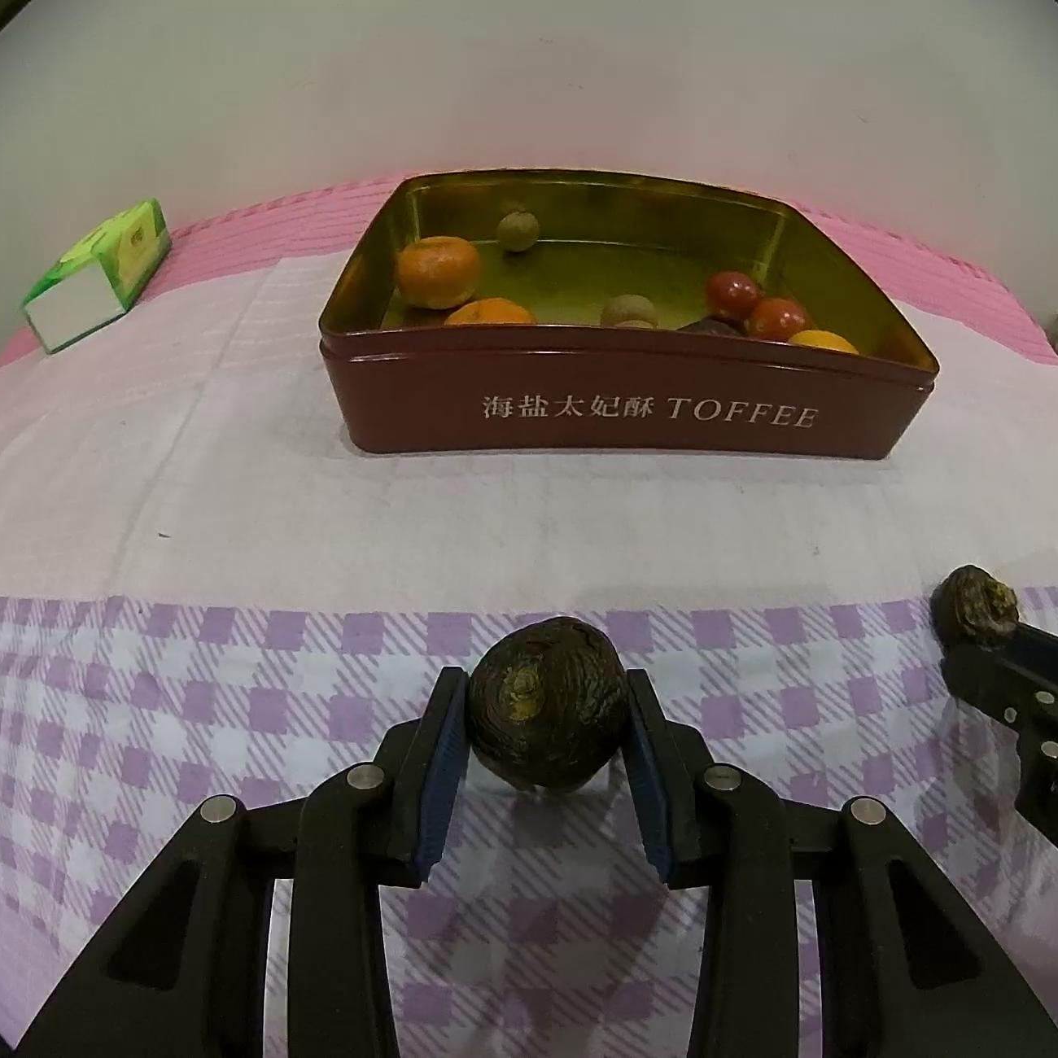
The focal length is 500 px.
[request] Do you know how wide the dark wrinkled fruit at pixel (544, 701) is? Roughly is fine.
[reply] Close to 4 cm.
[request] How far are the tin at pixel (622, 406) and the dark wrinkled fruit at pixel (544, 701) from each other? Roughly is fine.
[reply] roughly 10 cm
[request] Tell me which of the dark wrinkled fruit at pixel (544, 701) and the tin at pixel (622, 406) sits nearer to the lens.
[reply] The dark wrinkled fruit is nearer the lens.
